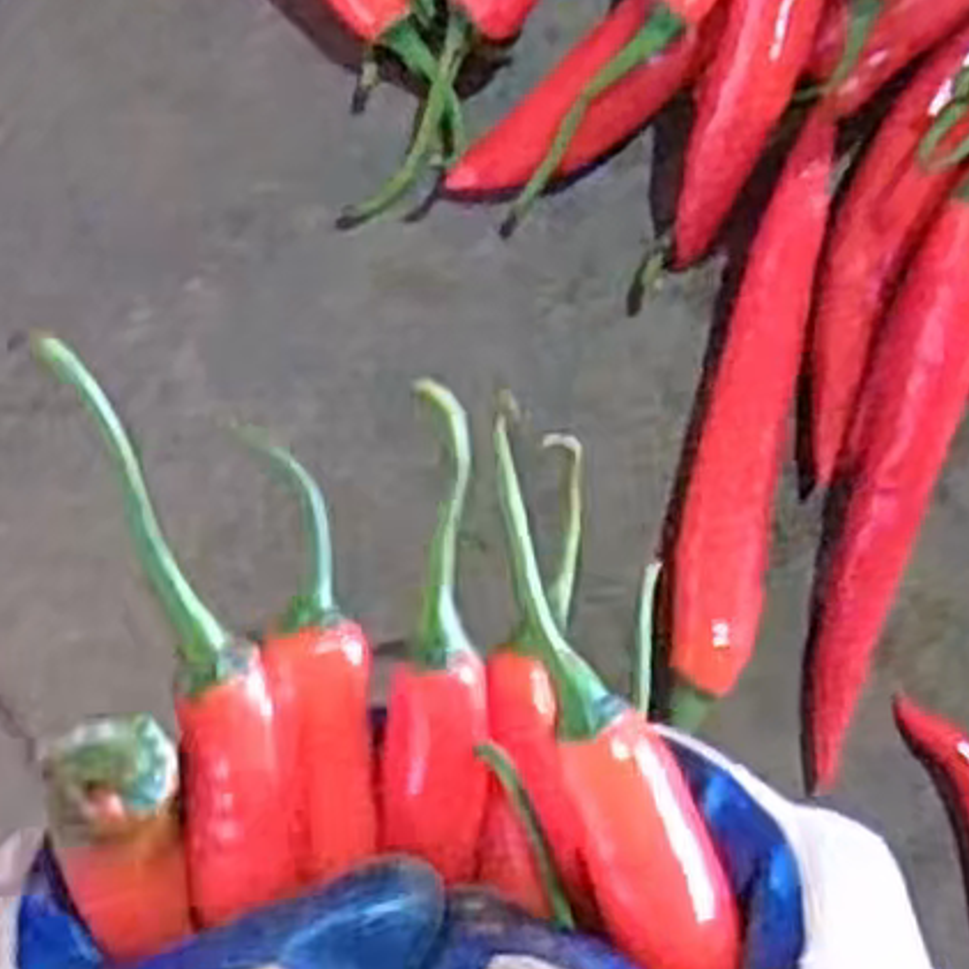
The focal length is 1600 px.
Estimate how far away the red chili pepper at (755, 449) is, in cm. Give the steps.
Edge pixels: (806, 121), (708, 702)
True span: about 13.3 cm
Span in the image = sqrt((806 - 708)^2 + (702 - 121)^2) = 589 px
Distance from the camera = focal length * true span / span in the image = 1600 * 13.3 / 589 = 36.1 cm
